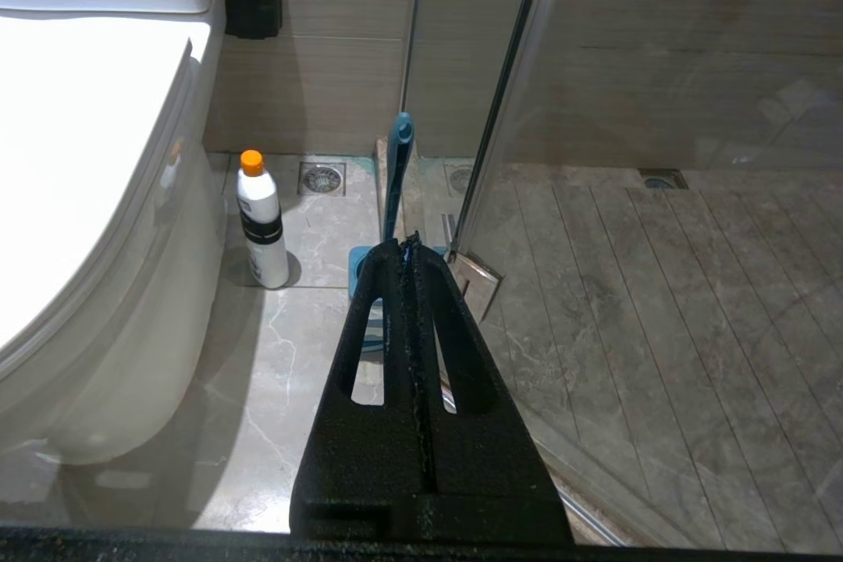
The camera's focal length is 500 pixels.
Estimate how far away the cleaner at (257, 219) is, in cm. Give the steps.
True size ≈ 6.0 cm
Endpoints: (241, 222), (280, 216)
Apparent size = √((280 - 241)² + (222 - 216)²) = 39 px
Distance from the camera = focal length × true size / apparent size = 500 × 6.0 / 39 = 76.9 cm
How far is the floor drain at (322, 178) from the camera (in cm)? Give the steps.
True size ≈ 9.3 cm
Endpoints: (300, 178), (343, 179)
Apparent size = √((343 - 300)² + (179 - 178)²) = 43 px
Distance from the camera = focal length × true size / apparent size = 500 × 9.3 / 43 = 108.1 cm
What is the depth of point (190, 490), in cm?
69.1
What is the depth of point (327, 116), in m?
1.04
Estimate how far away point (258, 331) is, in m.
0.85
